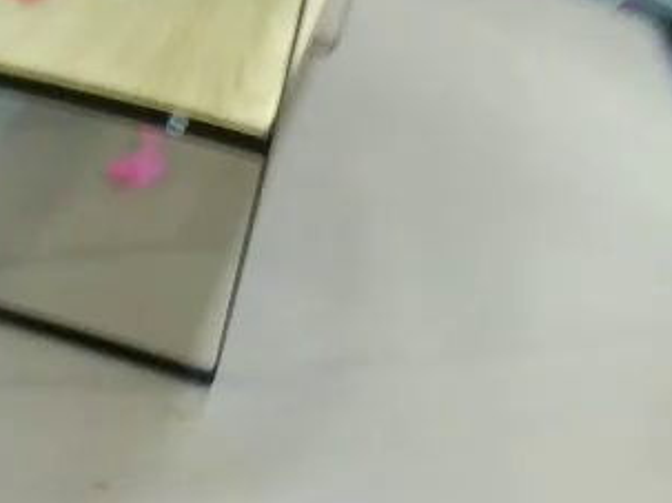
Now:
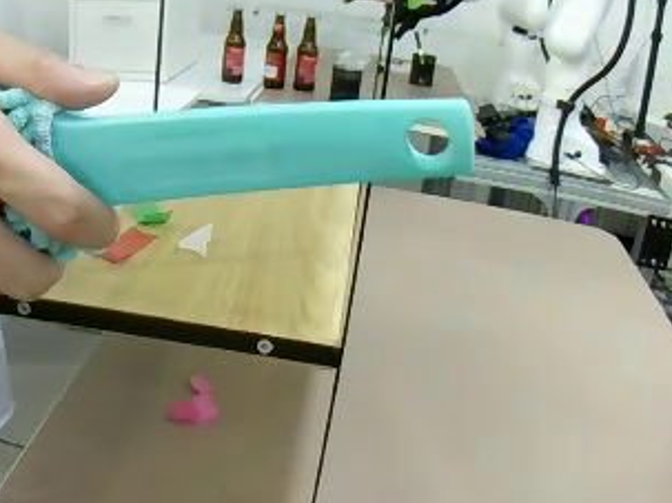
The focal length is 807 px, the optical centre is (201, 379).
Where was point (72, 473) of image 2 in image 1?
out of view
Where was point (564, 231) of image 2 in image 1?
[601, 16]
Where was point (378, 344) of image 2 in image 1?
[362, 112]
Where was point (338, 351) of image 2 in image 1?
[266, 137]
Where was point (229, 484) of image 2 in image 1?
[158, 261]
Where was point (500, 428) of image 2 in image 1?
[484, 231]
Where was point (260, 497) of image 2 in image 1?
[190, 280]
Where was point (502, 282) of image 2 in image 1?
[518, 61]
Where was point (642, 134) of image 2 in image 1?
out of view
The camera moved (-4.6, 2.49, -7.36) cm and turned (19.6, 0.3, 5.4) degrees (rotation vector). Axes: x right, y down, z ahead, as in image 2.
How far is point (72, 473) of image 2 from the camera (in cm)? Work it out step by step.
Match in image 1: out of view, so can't triangulate
Depth by eye: about 54.6 cm
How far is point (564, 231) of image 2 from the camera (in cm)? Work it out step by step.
Match in image 1: (601, 16)
Lens distortion: too large to triangulate
Depth by eye: about 105.6 cm
